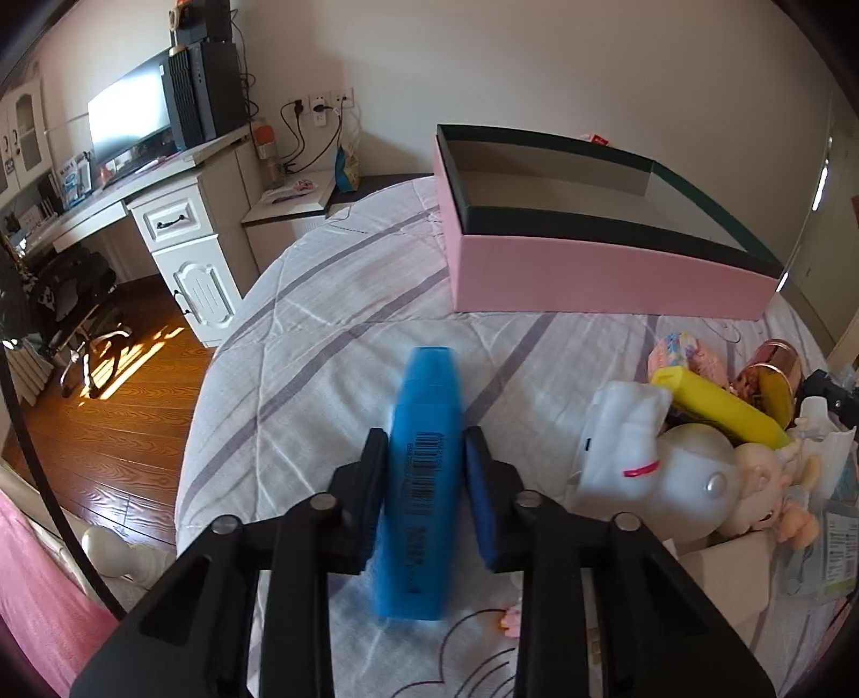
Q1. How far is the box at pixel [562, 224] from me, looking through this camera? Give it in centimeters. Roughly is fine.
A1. The depth is 14 cm.

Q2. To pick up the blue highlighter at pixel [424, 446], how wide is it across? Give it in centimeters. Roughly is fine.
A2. 2 cm or so.

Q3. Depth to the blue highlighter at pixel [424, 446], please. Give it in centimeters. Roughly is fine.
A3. Estimated at 10 cm.

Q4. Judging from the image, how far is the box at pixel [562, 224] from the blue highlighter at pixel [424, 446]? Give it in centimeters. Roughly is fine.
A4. My estimate is 12 cm.

